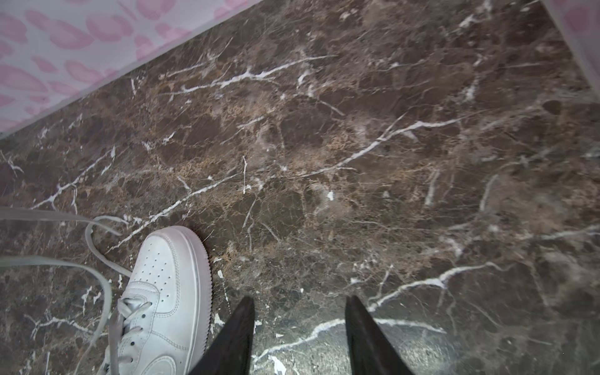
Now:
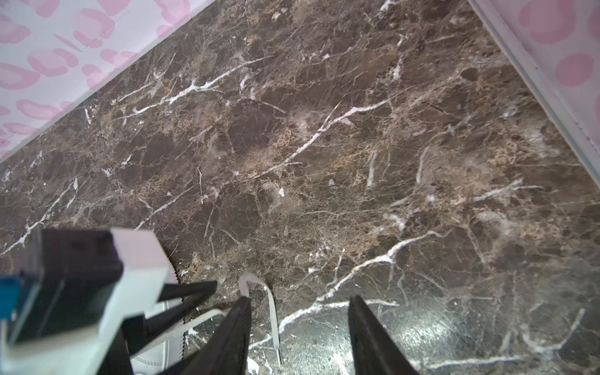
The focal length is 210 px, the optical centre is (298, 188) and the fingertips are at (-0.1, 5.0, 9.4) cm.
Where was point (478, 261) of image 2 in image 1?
[540, 303]
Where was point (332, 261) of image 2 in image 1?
[378, 275]
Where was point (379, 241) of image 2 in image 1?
[432, 263]
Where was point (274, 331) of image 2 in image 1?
[306, 336]
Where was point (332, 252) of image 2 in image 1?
[379, 266]
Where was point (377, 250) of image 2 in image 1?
[428, 272]
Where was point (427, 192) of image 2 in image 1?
[490, 222]
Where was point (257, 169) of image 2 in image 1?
[306, 168]
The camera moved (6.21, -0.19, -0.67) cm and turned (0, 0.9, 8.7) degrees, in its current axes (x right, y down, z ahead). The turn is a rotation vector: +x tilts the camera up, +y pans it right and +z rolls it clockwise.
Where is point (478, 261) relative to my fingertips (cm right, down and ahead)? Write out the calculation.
Same point in image 1: (540, 303)
Lens distortion: small
Without the rotation = (540, 303) rotated by (0, -0.9, -8.7) degrees = (547, 264)
Parallax in x = 547 - 478 = 69 px
Pixels from centre = 547 - 298 = 249 px
Depth = (focal length * move right - pixels from centre * move ahead) / parallax = (210 * 6.21 - 249 * (-0.67)) / 69 = (1304.1 - (-166.83)) / 69 = 1470.93 / 69 = 21.3 cm
Right of the camera ~ 18.3 cm
Down from the camera ~ 7.0 cm
From the fingertips = (right, down, depth) - fingertips = (18.3, 7.0, 21.3) - (-0.1, 5.0, 9.4) = (18.4, 2.0, 11.9) cm
Between the fingers? no
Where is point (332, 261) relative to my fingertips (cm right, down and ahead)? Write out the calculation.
Same point in image 1: (378, 275)
Lens distortion: small
Without the rotation = (378, 275) rotated by (0, -0.9, -8.7) degrees = (386, 262)
Parallax in x = 386 - 332 = 54 px
Pixels from centre = 386 - 298 = 88 px
Depth = (focal length * move right - pixels from centre * move ahead) / parallax = (210 * 6.21 - 88 * (-0.67)) / 54 = (1304.1 - (-58.96)) / 54 = 1363.06 / 54 = 25.2 cm
Right of the camera ~ 4.1 cm
Down from the camera ~ 8.2 cm
From the fingertips = (right, down, depth) - fingertips = (4.1, 8.2, 25.2) - (-0.1, 5.0, 9.4) = (4.2, 3.2, 15.8) cm
Between the fingers? no
